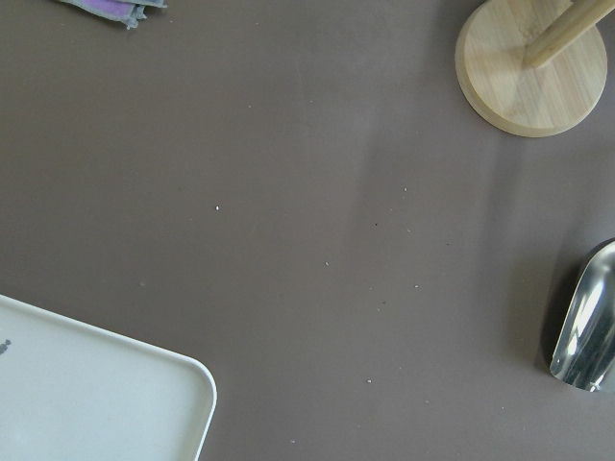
Prompt: From where this photo was taken, how far away is pixel (x=34, y=327), in metres?
Response: 0.393 m.

Prompt: What's the z-distance of pixel (x=203, y=445) from the camera, in metres?
Response: 0.389 m.

Prompt: What is the distance between the camera and pixel (x=38, y=30), in metres?
Response: 0.428 m.

Prompt: depth from camera for pixel (x=492, y=377)
Report lengths in metres.
Response: 0.406 m.

